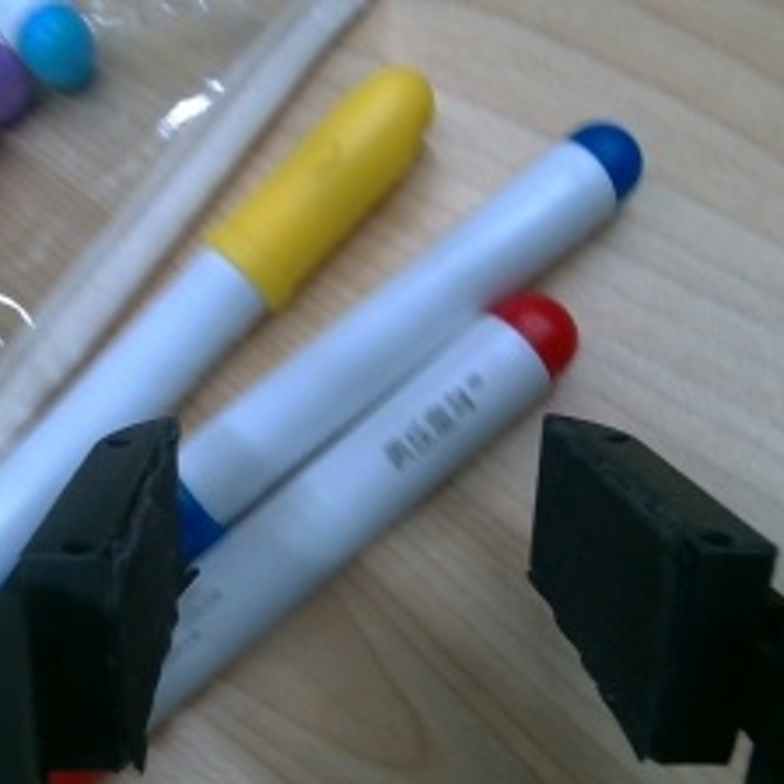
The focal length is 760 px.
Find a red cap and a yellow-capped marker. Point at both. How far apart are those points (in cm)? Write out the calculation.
Red cap: pixel (526, 309), depth ≈ 11.6 cm
Yellow-capped marker: pixel (274, 236), depth ≈ 12.5 cm
Gap in the image plane ≈ 4.1 cm
Depth gap = 12.5 - 11.6 = 0.9 cm
Total distance = sqrt(gap in the image plane^2 + depth gap^2) = sqrt(4.1^2 + 0.9^2) = 4.2 cm
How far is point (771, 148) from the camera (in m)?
0.13
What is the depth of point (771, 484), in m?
0.11
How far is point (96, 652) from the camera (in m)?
0.07
